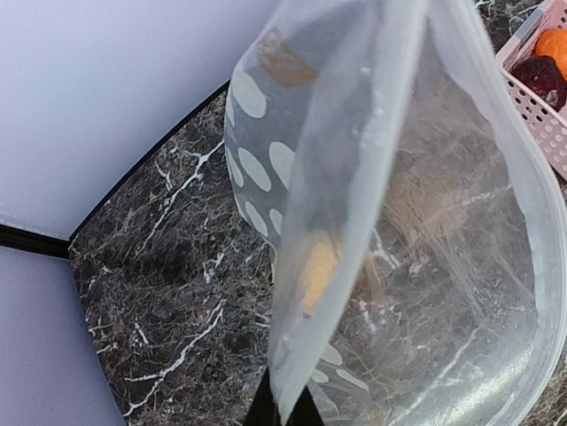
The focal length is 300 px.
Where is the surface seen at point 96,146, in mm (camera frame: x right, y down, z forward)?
(-298, -112, 436)

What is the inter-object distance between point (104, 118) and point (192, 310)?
319mm

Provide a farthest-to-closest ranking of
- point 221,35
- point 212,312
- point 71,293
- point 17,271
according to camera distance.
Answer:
1. point 71,293
2. point 17,271
3. point 221,35
4. point 212,312

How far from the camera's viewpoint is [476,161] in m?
0.29

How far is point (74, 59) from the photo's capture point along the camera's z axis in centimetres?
30.8

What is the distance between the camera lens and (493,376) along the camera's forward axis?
8.99 inches

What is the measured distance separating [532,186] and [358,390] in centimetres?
29.6

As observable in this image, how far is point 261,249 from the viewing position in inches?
14.21

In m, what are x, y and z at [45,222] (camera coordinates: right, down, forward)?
(-0.459, 0.016, 0.486)

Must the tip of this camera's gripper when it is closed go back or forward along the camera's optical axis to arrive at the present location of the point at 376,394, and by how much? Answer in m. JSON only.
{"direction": "forward", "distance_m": 0.179}

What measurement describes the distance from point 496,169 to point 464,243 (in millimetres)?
95

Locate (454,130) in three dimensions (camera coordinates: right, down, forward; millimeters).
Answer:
(208, -96, 302)

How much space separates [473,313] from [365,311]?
11.8 centimetres

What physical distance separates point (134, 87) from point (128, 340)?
0.39m

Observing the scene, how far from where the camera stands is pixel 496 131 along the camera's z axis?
27.8 centimetres

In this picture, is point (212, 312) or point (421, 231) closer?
point (421, 231)

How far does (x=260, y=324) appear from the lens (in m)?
0.34

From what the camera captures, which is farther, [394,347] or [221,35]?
[221,35]

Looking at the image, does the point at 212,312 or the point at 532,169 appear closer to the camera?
the point at 532,169

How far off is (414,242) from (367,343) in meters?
0.12

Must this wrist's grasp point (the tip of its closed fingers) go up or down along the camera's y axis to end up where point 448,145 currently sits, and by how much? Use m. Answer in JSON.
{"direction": "up", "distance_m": 0.131}

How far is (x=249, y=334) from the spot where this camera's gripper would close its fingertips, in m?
0.27

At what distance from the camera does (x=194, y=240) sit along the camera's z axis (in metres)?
0.40

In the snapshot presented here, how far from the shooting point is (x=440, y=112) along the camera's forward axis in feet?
1.02

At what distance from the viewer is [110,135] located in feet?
1.43

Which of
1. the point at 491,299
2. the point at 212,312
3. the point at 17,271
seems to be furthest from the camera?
the point at 17,271

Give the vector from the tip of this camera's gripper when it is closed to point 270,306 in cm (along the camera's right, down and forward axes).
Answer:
(-0.8, 5.2, 24.7)
